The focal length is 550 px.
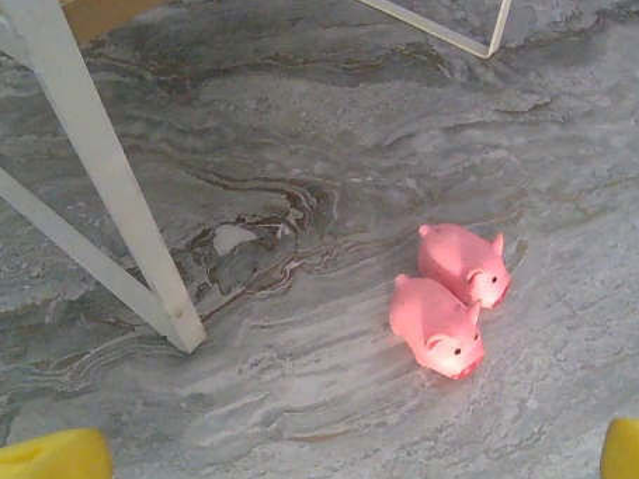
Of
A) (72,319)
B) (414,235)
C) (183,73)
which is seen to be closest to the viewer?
(72,319)

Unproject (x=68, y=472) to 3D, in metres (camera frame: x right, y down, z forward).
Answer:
(-0.037, 0.035, 0.082)

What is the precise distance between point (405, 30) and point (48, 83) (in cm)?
32.0

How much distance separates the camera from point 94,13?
0.448 ft

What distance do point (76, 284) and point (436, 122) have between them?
225mm

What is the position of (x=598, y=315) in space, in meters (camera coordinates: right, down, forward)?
(0.136, 0.037, 0.260)

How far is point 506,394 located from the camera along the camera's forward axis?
0.238 metres

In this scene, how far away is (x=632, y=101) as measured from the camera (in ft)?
1.161

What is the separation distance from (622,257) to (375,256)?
13.0 cm

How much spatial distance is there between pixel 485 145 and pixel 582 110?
0.077 meters

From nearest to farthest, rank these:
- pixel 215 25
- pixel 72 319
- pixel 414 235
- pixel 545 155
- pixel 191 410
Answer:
pixel 191 410
pixel 72 319
pixel 414 235
pixel 545 155
pixel 215 25

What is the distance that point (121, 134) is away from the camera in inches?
13.28

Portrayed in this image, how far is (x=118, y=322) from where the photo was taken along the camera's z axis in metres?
0.261

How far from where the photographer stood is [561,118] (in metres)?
0.344

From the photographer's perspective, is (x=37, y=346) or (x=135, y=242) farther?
(x=37, y=346)

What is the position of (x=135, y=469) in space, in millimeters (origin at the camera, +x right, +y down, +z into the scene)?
(-73, 92, 221)

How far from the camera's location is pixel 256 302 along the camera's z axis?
26.7cm

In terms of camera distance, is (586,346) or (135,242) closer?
(135,242)

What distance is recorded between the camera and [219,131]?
338 mm

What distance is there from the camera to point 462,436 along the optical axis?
0.745 ft

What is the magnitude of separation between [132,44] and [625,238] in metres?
0.341

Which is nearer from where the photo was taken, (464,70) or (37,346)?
(37,346)

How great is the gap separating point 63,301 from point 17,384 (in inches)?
1.68
